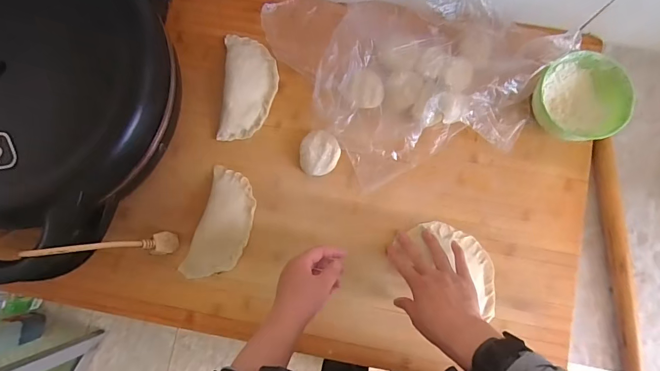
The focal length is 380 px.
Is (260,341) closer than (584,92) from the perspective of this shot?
Yes

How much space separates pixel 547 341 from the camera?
539mm

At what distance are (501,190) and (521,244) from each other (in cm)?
8.5

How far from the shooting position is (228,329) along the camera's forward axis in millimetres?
563

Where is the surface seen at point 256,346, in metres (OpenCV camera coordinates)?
(-0.077, 0.168, 0.393)

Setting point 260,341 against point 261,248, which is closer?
point 260,341

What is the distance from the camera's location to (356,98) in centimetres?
57.0

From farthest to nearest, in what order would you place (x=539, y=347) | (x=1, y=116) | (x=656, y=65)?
1. (x=656, y=65)
2. (x=539, y=347)
3. (x=1, y=116)

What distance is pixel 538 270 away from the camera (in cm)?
55.9

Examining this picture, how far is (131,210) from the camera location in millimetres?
563

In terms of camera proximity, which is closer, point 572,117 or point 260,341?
point 260,341

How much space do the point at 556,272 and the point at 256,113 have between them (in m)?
0.510

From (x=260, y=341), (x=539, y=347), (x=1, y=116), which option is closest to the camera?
(x=260, y=341)

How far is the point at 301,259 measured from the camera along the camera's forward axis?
0.473 metres

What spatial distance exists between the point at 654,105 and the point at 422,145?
393mm

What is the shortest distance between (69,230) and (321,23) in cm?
46.8

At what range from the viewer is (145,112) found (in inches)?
19.14

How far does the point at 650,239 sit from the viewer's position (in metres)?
0.580

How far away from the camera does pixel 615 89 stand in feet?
1.747

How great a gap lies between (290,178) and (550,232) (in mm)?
400

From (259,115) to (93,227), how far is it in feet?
0.911

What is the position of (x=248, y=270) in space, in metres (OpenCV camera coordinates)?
(-0.122, 0.127, 0.565)

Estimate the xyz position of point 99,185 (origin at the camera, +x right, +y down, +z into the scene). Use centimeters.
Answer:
(-29.1, 0.0, 47.7)
